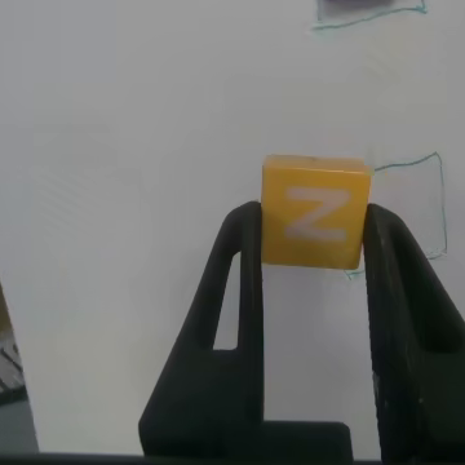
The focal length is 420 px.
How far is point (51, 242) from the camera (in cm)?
20.0
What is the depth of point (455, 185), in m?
0.194
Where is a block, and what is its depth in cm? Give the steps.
Location: (314, 187)
Edges: (311, 267), (318, 158)
Apparent span = sqrt((318 - 311)**2 + (267 - 158)**2) = 109 px
Physical span ~ 3.3 cm
Depth = focal length * physical span / apparent span = 420 * 3.3 / 109 = 12.7 cm
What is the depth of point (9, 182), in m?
0.190
